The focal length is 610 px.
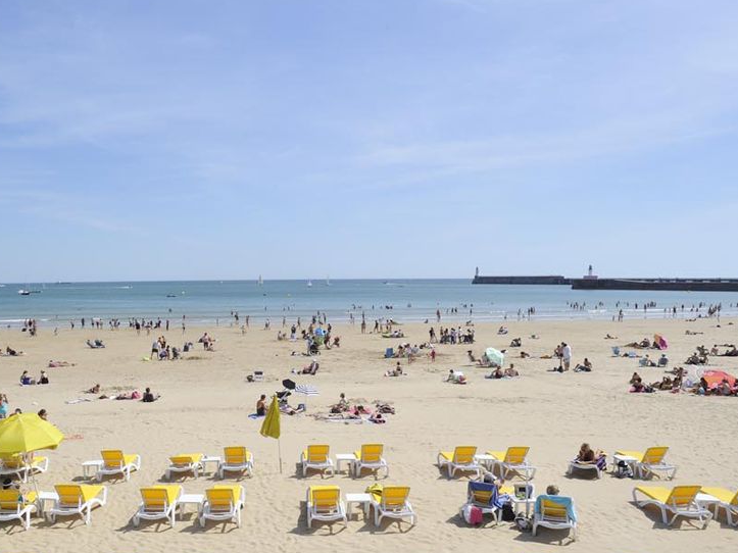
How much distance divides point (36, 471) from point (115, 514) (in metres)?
3.02

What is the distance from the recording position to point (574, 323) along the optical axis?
177 feet

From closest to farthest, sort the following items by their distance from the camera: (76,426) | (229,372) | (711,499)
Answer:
(711,499), (76,426), (229,372)

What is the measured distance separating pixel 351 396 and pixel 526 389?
6.04 metres

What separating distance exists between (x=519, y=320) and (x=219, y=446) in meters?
47.6

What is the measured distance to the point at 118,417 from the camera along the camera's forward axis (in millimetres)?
15511

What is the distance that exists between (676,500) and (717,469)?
3398mm

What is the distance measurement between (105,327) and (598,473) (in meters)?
46.4

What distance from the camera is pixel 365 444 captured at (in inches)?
498

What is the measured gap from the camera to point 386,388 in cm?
2102

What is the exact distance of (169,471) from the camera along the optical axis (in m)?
11.0

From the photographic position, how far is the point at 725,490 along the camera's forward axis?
10.8 meters

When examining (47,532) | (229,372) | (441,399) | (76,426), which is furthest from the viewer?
(229,372)

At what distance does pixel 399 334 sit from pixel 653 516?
31233mm

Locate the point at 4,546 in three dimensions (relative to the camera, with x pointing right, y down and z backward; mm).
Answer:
(-5052, 3758, -7649)

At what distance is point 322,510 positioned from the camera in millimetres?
9044

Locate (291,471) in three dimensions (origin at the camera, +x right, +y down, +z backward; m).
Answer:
(-1.53, 3.80, -11.53)

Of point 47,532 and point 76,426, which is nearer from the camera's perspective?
point 47,532

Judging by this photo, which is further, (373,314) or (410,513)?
(373,314)

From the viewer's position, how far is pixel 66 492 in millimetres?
8658

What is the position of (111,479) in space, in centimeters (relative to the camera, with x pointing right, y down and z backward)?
(-482, 381, -1069)

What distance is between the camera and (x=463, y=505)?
972cm

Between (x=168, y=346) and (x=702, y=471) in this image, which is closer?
(x=702, y=471)
